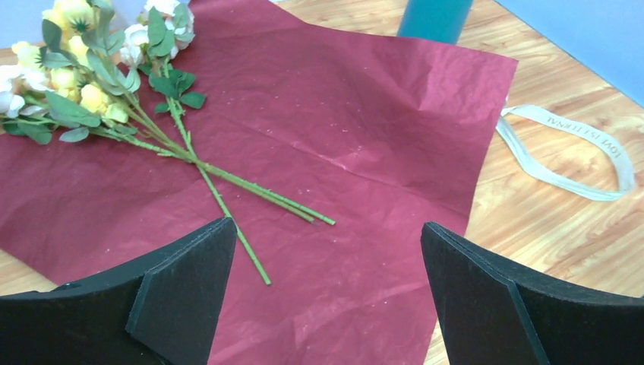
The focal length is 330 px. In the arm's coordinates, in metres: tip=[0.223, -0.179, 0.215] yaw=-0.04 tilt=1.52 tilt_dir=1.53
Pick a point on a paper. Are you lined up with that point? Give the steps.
Paper: at (347, 117)
Going straight down, the gripper lands at: (312, 332)
Gap right in the image ~ 0.035 m
Gap up in the image ~ 0.286 m
Image right, in the arm's axes = (cos(yaw), sin(yaw)) = (cos(-0.04), sin(-0.04)) = (0.999, -0.040)
Image up, in the arm's axes = (-sin(yaw), cos(yaw)) = (0.040, 0.999)
Move = gap right * image right + gap up * image up = 0.035 * (0.999, -0.040) + 0.286 * (0.040, 0.999) = (0.046, 0.284) m
Goal = tip + move = (0.223, -0.179) + (0.046, 0.284) = (0.269, 0.105) m
Distance to move = sqrt(0.046**2 + 0.284**2) = 0.288 m
Lined up (within 0.02 m)? 0.288 >= 0.02, so no
